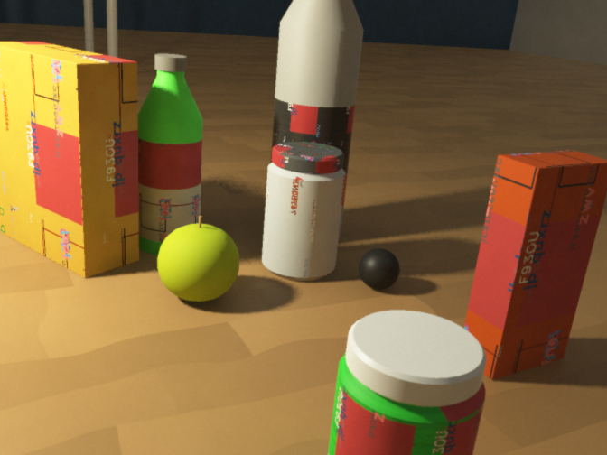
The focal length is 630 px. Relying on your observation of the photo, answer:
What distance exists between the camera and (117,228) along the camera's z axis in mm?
594

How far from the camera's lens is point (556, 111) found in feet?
6.089

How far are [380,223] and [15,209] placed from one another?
41.9cm

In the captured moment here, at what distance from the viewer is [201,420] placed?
406 millimetres

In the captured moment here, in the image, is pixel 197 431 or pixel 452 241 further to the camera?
pixel 452 241

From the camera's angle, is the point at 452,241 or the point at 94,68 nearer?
the point at 94,68

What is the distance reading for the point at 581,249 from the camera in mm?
476

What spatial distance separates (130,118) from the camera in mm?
570

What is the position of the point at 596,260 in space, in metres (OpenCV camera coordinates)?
(0.343, 0.039, 0.735)

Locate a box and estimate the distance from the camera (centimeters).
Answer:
(535, 255), 45.0 centimeters

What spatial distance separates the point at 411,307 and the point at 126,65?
335mm

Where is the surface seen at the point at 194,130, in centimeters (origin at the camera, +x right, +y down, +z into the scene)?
(-10.6, -9.5, 61.3)

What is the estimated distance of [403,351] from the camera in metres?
0.290

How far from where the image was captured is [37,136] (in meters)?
0.576

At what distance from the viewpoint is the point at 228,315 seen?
53.8cm

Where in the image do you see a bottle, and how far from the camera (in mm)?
[168, 155], 607 mm

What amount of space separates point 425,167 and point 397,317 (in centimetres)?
79.5

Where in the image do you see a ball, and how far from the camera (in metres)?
(378, 268), 0.589 metres

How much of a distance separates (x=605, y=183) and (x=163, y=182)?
391 mm

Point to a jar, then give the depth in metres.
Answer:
[303,209], 0.583 metres
